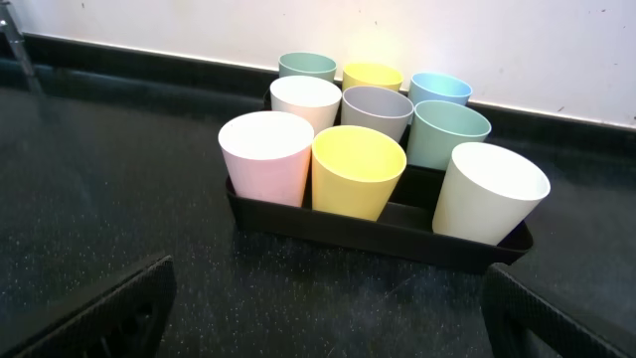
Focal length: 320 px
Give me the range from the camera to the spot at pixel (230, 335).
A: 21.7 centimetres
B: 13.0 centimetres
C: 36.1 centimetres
A: 21.7 centimetres

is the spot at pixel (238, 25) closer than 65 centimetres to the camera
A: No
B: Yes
B: Yes

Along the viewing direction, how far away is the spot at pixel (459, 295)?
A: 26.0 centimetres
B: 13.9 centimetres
A: 26.0 centimetres

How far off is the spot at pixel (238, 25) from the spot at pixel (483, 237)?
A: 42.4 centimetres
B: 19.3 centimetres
A: 42.4 centimetres

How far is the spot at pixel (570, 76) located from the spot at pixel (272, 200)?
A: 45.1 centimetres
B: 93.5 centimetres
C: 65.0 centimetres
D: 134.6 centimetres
A: 45.1 centimetres

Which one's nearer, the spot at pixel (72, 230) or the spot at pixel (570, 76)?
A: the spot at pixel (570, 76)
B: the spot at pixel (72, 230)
B: the spot at pixel (72, 230)

